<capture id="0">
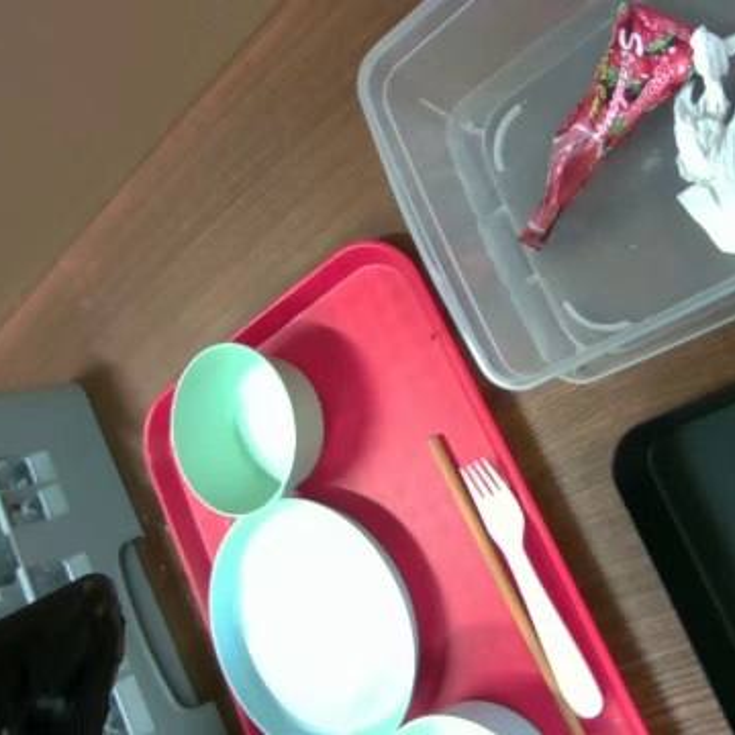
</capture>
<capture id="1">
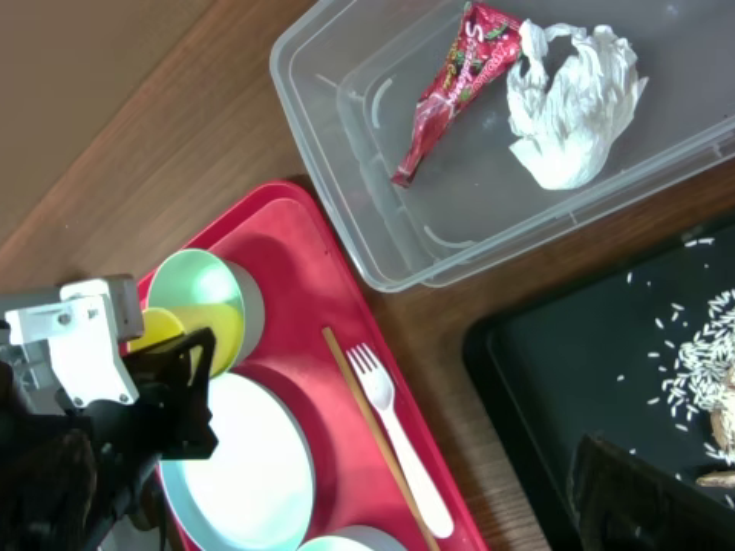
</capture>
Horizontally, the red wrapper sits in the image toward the right.
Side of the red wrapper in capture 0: right.
